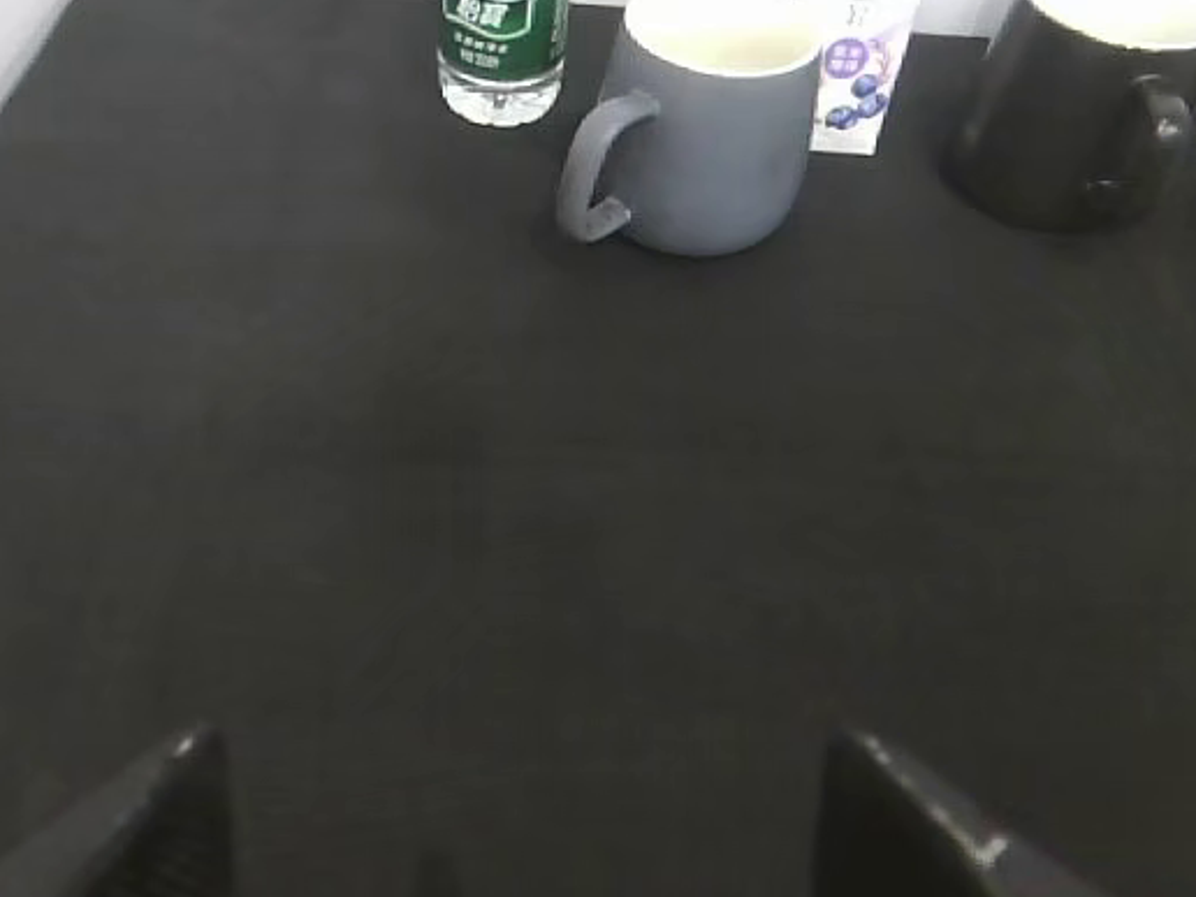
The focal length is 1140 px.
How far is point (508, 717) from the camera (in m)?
0.32
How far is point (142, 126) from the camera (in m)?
0.52
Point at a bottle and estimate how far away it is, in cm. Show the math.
Position in the image: (501, 49)
Endpoints: (439, 56), (562, 56)
Span in the image = 562 - 439 = 123 px
True span: about 5.6 cm
Distance = focal length * true span / span in the image = 1140 * 5.6 / 123 = 51.9 cm
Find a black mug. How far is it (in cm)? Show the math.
Position in the image: (1074, 137)
Endpoints: (987, 58), (1189, 139)
Span in the image = sqrt((1189 - 987)^2 + (139 - 58)^2) = 218 px
True span: about 9.1 cm
Distance = focal length * true span / span in the image = 1140 * 9.1 / 218 = 47.6 cm
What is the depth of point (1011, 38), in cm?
48.1
